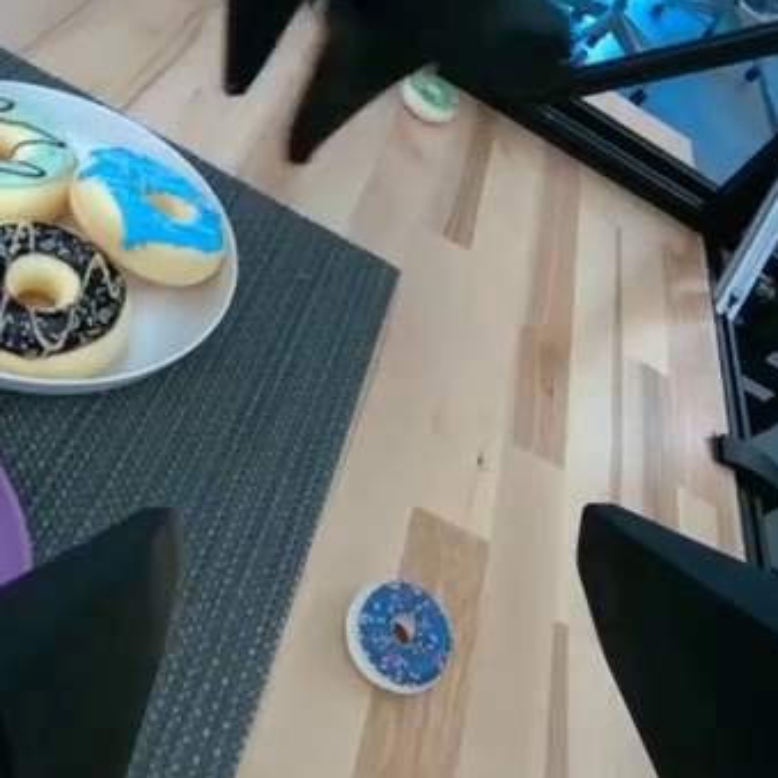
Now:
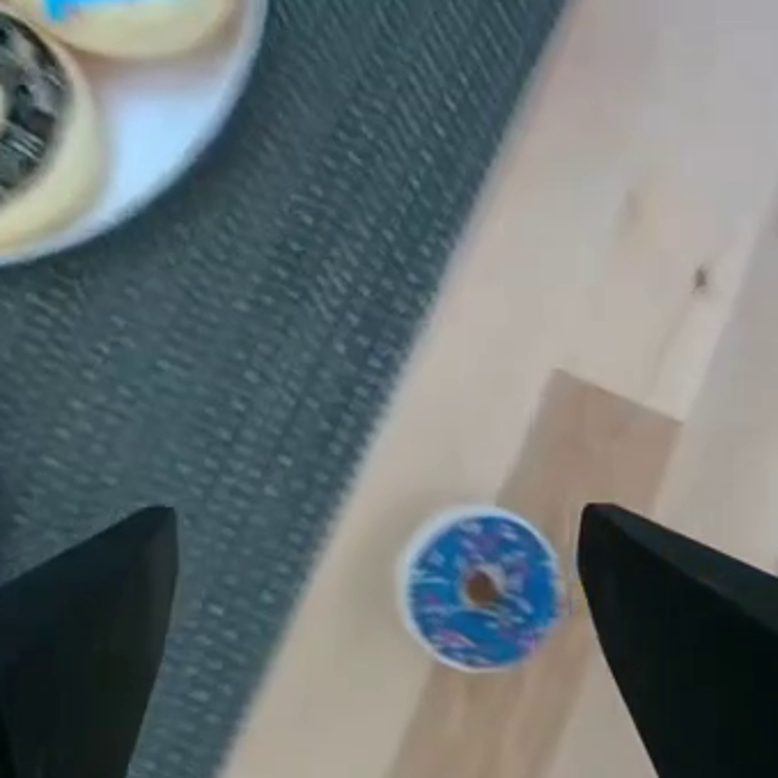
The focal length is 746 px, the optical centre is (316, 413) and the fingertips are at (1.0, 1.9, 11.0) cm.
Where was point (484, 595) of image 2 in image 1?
[403, 638]
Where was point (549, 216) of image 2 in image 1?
[396, 418]
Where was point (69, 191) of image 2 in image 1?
[113, 351]
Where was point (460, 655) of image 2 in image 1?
[398, 671]
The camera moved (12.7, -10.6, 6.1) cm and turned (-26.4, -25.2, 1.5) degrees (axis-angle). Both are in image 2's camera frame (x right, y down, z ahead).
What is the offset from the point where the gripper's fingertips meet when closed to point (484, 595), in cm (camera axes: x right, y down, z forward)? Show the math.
Match in image 1: (403, 638)
Lens distortion: small
With the camera's turn undone = (403, 638) rotated by (26.4, 25.2, -1.5) degrees = (778, 281)
Shift in y = 281 - 595 = -314 px
Pixels from centre = 281 - 413 = -132 px
Depth = (focal length * move down - pixels from centre * move ahead) / shift = (746 * (-10.6) - (-132) * 6.1) / (-314) = (-7907.6 - (-805.2)) / (-314) = -7102.4 / (-314) = 22.6 cm
Right of the camera = (x - centre x) * depth / focal length = (484 - 316) * 22.6 / 746 = 5.1 cm
Down from the camera = (y - centre y) * depth / focal length = (595 - 413) * 22.6 / 746 = 5.5 cm
Offset = (right, down, depth) - fingertips = (5.1, 5.5, 22.6) - (1.0, 1.9, 11.0) = (4.1, 3.6, 11.6) cm
Between the fingers? no
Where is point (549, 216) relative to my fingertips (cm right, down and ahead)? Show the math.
Match in image 1: (396, 418)
Lens distortion: small
With the camera's turn undone = (396, 418) rotated by (26.4, 25.2, -1.5) degrees = (808, 0)
Shift in x = 808 - 549 = 259 px
Pixels from centre = 808 - 316 = 492 px
Depth = (focal length * move right - pixels from centre * move ahead) / shift = (746 * 12.7 - 492 * 6.1) / 259 = (9474.2 - 3001.2) / 259 = 6473 / 259 = 25.0 cm
Right of the camera = (x - centre x) * depth / focal length = (549 - 316) * 25.0 / 746 = 7.8 cm
Down from the camera = (y - centre y) * depth / focal length = (216 - 413) * 25.0 / 746 = -6.6 cm
Offset = (right, down, depth) - fingertips = (7.8, -6.6, 25.0) - (1.0, 1.9, 11.0) = (6.8, -8.5, 14.0) cm
Between the fingers? no
